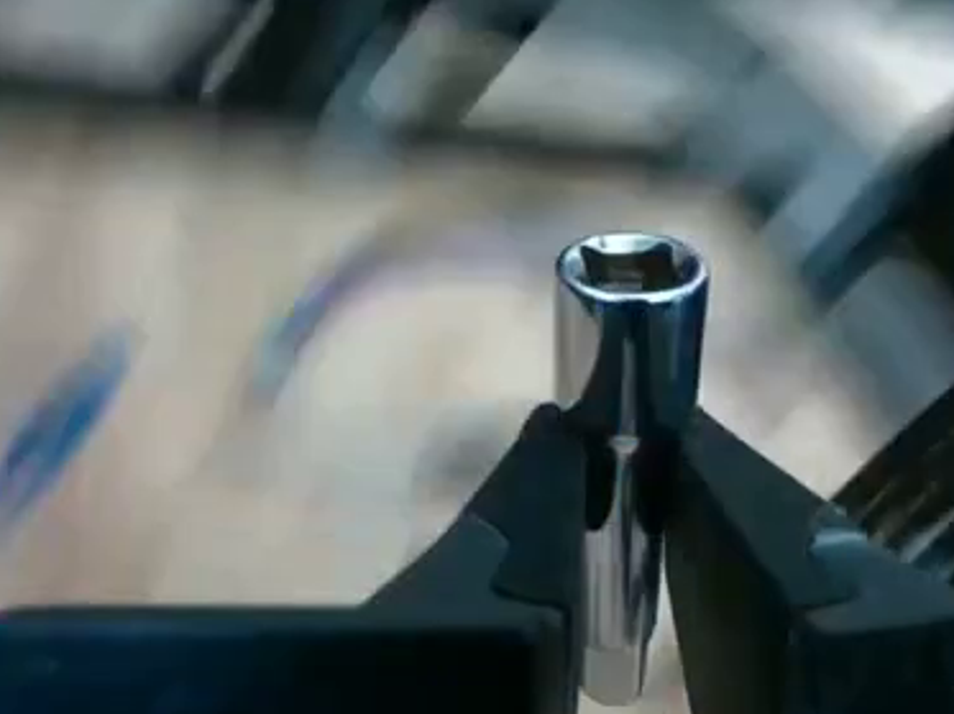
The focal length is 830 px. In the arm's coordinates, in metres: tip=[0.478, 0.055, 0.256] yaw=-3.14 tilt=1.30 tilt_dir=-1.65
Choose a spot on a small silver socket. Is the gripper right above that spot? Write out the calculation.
Small silver socket: pixel (633, 380)
Spot straight below the gripper: (623, 428)
Error right in the image: about -0.007 m
Error up in the image: about -0.013 m, after correcting for the viewing angle (in raw pixels, the point is above the landing spot)
Image right, in the arm's axes = (cos(yaw), sin(yaw)) = (cos(-3.14), sin(-3.14)) = (-1.000, -0.002)
Image up, in the arm's axes = (-sin(yaw), cos(yaw)) = (0.002, -1.000)
Move = error right * image right + error up * image up = -0.007 * (-1.000, -0.002) + (-0.013) * (0.002, -1.000) = (0.007, 0.013) m
New position = tip + move = (0.478, 0.055) + (0.007, 0.013) = (0.485, 0.068) m
Distance to move = sqrt(0.007^2 + 0.013^2) = 0.015 m
Lined up (within 0.02 m)? 0.015 < 0.02, so yes
